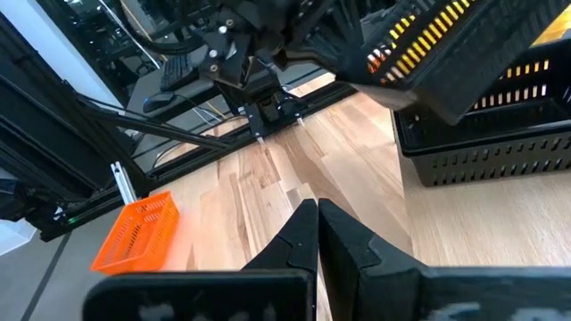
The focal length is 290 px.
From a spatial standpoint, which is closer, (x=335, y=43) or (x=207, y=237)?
(x=335, y=43)

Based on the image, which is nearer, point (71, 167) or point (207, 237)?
point (207, 237)

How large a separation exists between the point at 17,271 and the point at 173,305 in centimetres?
324.3

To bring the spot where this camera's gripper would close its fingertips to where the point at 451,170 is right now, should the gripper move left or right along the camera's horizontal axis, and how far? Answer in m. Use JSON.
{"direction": "right", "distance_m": 0.118}

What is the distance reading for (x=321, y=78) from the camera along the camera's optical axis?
2.758 feet

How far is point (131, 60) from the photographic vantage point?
349.3 centimetres

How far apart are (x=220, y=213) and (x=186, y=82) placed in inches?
27.90

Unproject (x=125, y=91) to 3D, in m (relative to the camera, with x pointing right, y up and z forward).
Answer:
(-2.036, 0.857, 3.521)

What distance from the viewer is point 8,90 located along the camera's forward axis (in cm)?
233.4

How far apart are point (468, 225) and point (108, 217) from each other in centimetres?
77.2

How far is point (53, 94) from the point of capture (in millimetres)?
549

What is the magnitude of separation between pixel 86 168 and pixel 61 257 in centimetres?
92.4

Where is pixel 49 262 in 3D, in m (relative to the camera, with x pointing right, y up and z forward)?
(-1.873, -0.788, 2.212)

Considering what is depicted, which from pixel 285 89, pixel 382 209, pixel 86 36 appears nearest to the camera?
pixel 382 209

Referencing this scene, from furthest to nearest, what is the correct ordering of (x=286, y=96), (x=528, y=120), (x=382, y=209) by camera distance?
(x=286, y=96) > (x=382, y=209) > (x=528, y=120)

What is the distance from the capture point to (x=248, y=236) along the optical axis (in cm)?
49.0

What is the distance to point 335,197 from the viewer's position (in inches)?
19.17

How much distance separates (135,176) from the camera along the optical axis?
27.23 inches

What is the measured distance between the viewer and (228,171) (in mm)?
660

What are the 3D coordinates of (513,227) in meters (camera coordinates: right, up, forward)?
(0.159, -0.048, 0.205)

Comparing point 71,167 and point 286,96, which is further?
point 71,167

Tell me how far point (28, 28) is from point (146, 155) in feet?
10.403

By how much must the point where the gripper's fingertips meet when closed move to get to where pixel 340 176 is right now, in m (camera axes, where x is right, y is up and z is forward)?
(0.078, -0.010, 0.410)

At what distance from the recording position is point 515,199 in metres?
0.220

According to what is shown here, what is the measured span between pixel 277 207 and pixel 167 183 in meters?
0.354

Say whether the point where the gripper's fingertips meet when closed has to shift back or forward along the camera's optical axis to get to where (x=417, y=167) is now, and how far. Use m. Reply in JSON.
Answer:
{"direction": "forward", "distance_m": 0.121}

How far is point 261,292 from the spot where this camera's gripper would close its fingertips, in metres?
0.076
